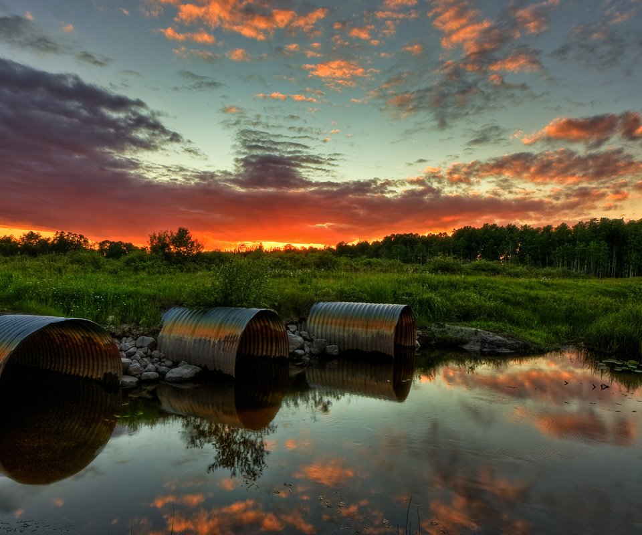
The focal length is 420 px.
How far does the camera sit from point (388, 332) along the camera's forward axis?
14.6m

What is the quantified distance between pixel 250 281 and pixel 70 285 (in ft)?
24.2

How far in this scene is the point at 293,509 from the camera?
219 inches

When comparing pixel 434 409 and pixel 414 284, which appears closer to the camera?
pixel 434 409

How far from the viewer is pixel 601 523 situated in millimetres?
5570

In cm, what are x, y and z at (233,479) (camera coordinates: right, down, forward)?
(-132, 318, 632)

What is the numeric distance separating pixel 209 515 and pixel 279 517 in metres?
0.89

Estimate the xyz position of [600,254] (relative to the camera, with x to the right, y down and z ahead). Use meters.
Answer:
(49.97, -2.33, 75.50)

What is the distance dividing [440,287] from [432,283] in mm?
521

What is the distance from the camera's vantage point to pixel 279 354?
1399 cm

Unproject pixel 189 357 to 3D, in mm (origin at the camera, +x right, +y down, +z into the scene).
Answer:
(-3738, 2559, 12000)

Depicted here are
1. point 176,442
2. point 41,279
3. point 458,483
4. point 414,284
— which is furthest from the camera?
point 414,284

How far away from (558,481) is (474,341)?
462 inches

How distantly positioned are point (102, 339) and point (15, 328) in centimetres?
217

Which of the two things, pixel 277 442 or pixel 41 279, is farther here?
pixel 41 279

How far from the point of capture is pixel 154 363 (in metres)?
12.2

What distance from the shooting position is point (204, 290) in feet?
42.6

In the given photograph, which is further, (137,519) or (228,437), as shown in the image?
(228,437)

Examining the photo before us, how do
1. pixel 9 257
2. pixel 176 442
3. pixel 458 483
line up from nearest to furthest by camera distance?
pixel 458 483 < pixel 176 442 < pixel 9 257

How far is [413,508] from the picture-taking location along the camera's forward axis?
5.68 m

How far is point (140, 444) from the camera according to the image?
7.61 metres

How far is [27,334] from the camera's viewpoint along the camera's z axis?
8.16 m

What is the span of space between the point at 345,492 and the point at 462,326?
1472 cm
